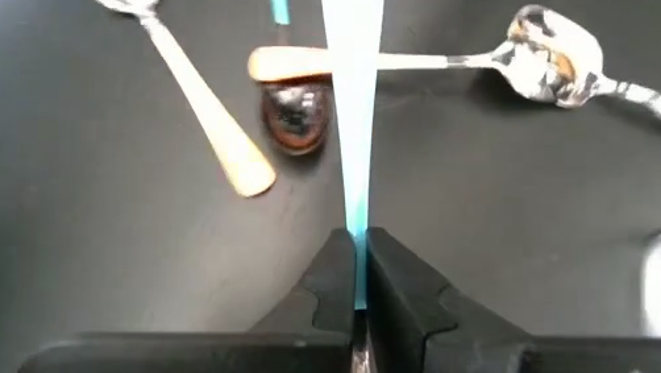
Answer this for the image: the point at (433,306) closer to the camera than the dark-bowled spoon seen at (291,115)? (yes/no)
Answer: yes
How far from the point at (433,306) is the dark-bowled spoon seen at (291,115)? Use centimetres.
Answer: 14.5 cm
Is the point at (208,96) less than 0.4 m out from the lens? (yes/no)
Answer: yes
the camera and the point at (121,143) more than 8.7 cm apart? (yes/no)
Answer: yes
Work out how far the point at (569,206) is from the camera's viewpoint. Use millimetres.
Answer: 206 mm
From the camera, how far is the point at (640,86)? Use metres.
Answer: 0.224 m
